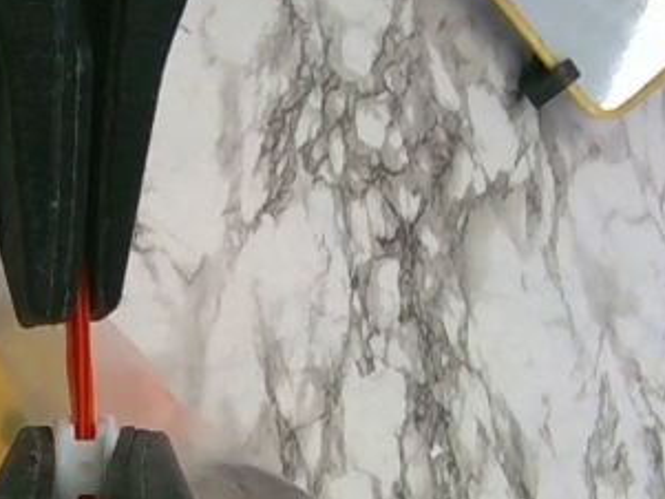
Depth to the spot at (250, 235), please. Roughly 45.5 cm from the viewpoint.
Is it the spot at (208, 5) or the spot at (16, 71) that's closer to the camera? The spot at (16, 71) is nearer.
what is distance between the spot at (405, 246) and the spot at (208, 5) My estimate is 15.9 cm.
I want to know how far the spot at (283, 316) is from the camera. It's roughly 45.4 cm from the lens.
Between the spot at (250, 235) and the spot at (16, 71), what's the distance? Around 33.9 cm.
Which has the larger distance to the camera, the spot at (661, 40) or the spot at (405, 246)? the spot at (661, 40)
How far is the spot at (191, 45) from where the picture was taken? It's about 46.5 cm away.
Please give distance of the spot at (191, 45) from the spot at (661, 40). It comes to 29.1 cm.
